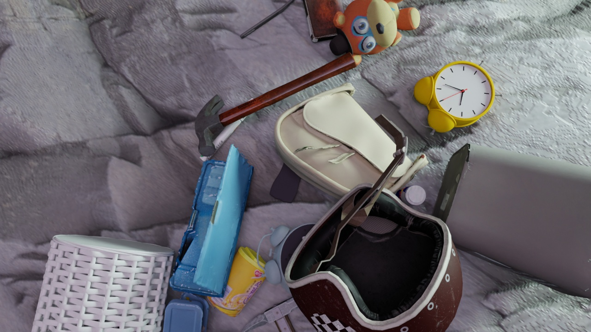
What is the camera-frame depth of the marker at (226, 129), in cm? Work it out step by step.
Opposite edges: (218, 95), (203, 161)
Actual span across the view ≈ 12.4 cm
Span in the image = √((218 − 203)² + (161 − 95)²) = 68 px
Focal length ≈ 420 px
Depth = focal length × actual span / span in the image = 420 × 12.4 / 68 = 76.6 cm
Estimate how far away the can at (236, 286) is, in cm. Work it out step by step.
Opposite edges: (256, 252), (219, 310)
Actual span across the view ≈ 11.6 cm
Span in the image = √((256 − 219)² + (310 − 252)²) = 69 px
Depth = focal length × actual span / span in the image = 420 × 11.6 / 69 = 70.6 cm
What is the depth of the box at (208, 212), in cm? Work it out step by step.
Opposite edges: (236, 147), (195, 294)
Actual span across the view ≈ 24.6 cm
Span in the image = √((236 − 195)² + (294 − 147)²) = 153 px
Depth = focal length × actual span / span in the image = 420 × 24.6 / 153 = 67.5 cm
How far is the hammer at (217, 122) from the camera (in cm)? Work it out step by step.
Opposite edges: (199, 153), (358, 55)
Actual span across the view ≈ 32.5 cm
Span in the image = √((358 − 199)² + (153 − 55)²) = 187 px
Depth = focal length × actual span / span in the image = 420 × 32.5 / 187 = 73.0 cm
